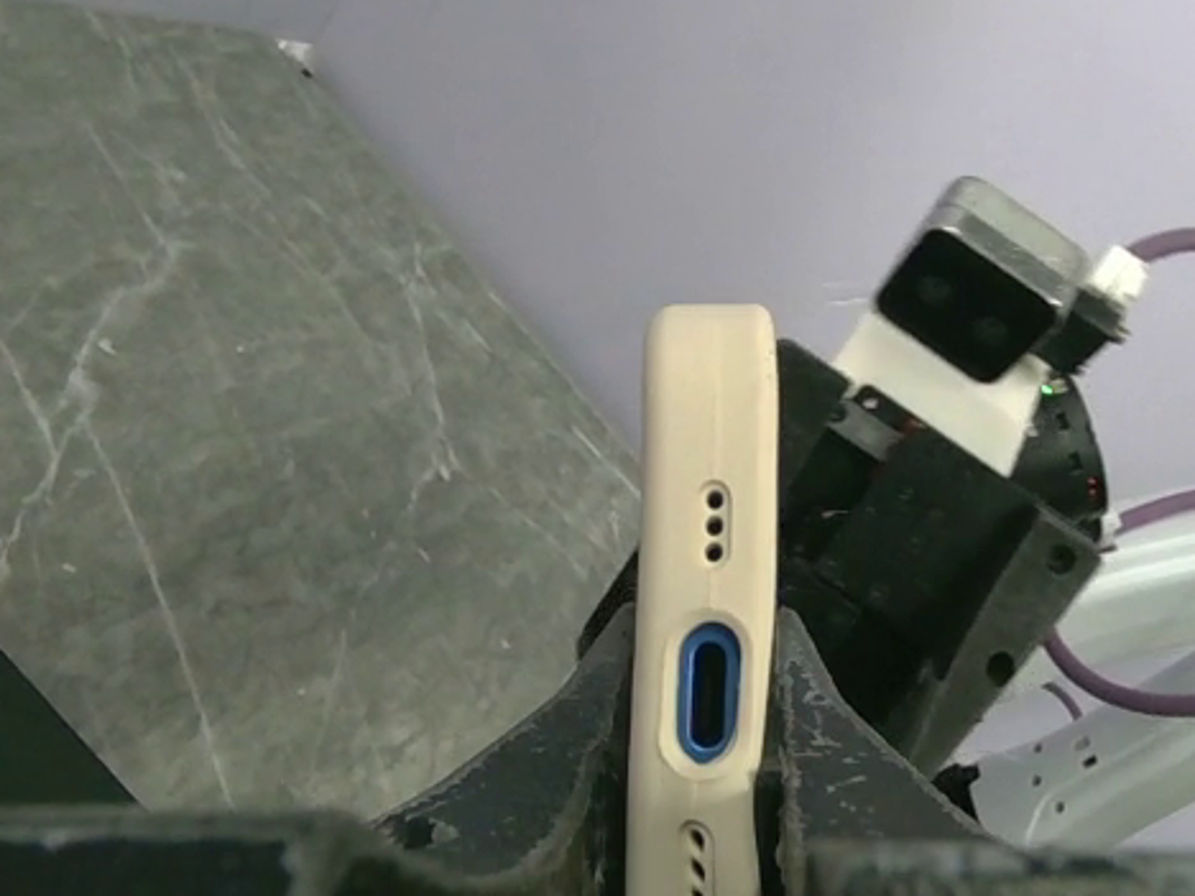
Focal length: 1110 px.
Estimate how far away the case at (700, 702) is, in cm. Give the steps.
True span ≈ 1.1 cm
Edges: (633, 700), (768, 706)
Apparent span = sqrt((768 - 633)^2 + (706 - 700)^2) = 135 px
Depth = focal length * true span / apparent span = 1110 * 1.1 / 135 = 9.0 cm
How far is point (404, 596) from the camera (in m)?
0.58
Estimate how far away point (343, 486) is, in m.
0.60
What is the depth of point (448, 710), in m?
0.56
